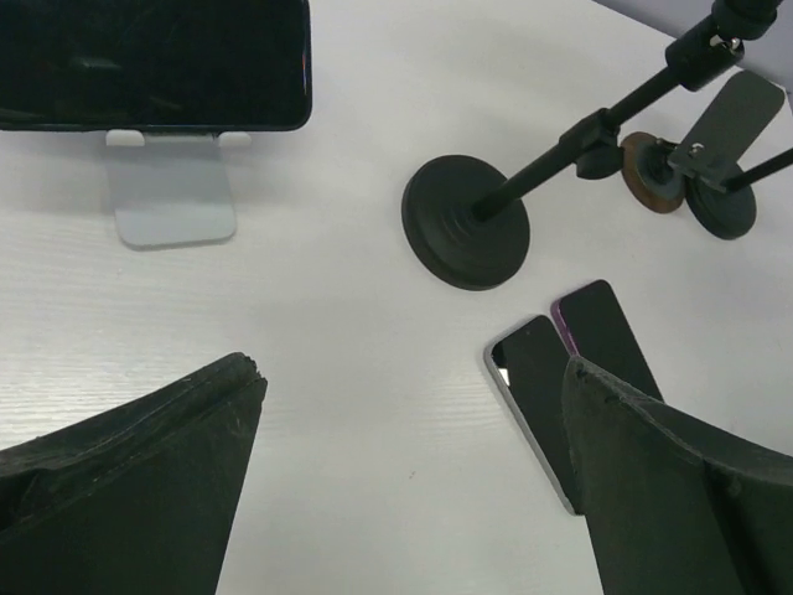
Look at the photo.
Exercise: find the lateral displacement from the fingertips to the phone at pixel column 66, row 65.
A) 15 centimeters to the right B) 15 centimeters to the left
B)
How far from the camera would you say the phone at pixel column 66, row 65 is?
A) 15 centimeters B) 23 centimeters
B)
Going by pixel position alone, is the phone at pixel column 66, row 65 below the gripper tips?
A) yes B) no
B)
